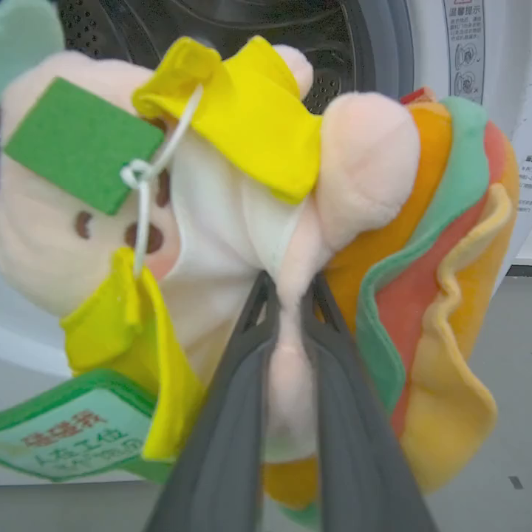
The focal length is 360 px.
### How broad is the green tag at <78, 137>? Answer in a sentence.
From the image, the width of the green tag at <78, 137> is estimated at 2.6 cm.

### Could you tell me how far apart the plush toy at <179, 185> and the green tag at <78, 137> really are? Answer in a sentence.
Taking depth into account, the plush toy at <179, 185> and the green tag at <78, 137> are 2.4 cm apart.

### what depth is the plush toy at
Answer in a sentence.
The estimated depth of the plush toy from the camera is 9.0 cm.

